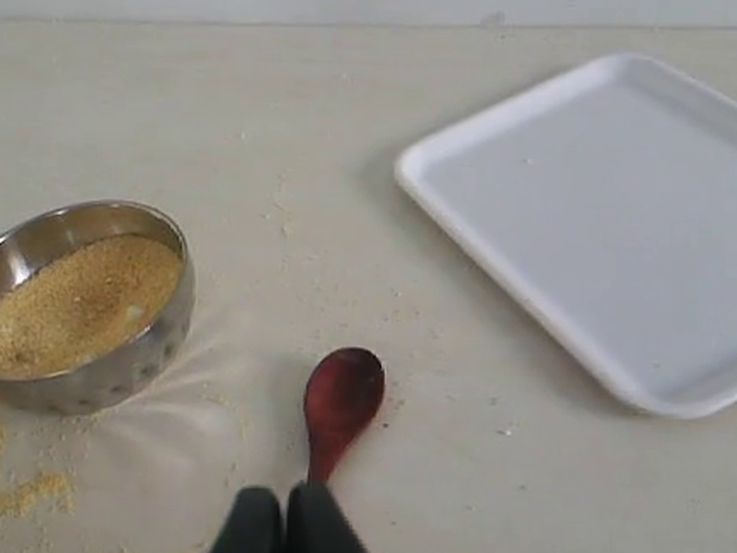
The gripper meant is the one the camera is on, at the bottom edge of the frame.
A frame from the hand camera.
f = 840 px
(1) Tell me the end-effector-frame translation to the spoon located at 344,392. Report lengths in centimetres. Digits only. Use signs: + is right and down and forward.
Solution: [3.4, 11.0, 28.5]
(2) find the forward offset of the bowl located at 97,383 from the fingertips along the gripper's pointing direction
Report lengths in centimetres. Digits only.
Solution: 27.4
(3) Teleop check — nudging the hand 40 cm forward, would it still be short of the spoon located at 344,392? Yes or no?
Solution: No
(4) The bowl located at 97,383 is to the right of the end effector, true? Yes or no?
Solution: No
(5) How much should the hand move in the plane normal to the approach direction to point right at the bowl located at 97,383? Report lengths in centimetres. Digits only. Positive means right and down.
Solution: [-8.8, 10.0]
